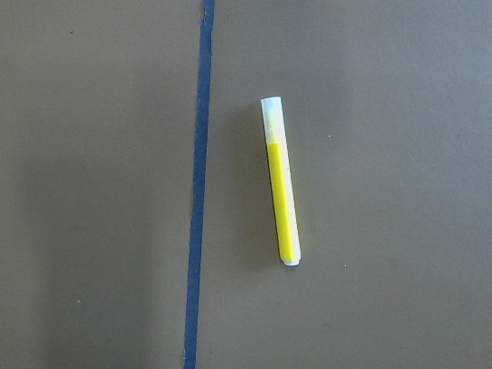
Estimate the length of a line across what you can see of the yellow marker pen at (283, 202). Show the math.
True size ≈ 13.4 cm
Endpoints: (270, 97), (291, 264)
Size in pixels = √((291 - 270)² + (264 - 97)²) = 168 px
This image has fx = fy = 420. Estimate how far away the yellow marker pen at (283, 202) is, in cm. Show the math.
Distance from the camera = focal length · true size / size in pixels = 420 · 13.4 / 168 = 33.5 cm
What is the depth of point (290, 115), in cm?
33.6
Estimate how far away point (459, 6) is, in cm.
33.1
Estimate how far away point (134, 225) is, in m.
0.341
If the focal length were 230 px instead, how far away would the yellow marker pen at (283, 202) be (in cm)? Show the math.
Distance from the camera = focal length · true size / size in pixels = 230 · 13.4 / 168 = 18.3 cm
